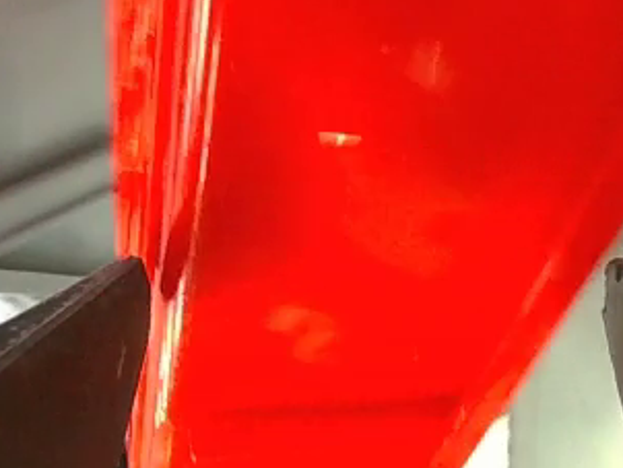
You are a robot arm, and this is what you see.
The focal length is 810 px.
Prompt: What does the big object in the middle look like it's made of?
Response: Shiny, smooth plastic, by the look of it

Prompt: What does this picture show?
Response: A close-up of a glossy red object with rimmed sides between two dark gripper fingers, against a pale grey background.

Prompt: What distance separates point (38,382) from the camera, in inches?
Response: 4 in

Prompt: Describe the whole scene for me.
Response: A bright red, shiny object with raised edges fills most of the view, close to the camera. Dark gripper fingers show at the left and right edges. The background is blurry grey and white, with a couple of dark streaks on the left.

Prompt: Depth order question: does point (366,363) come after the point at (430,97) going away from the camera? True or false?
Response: True

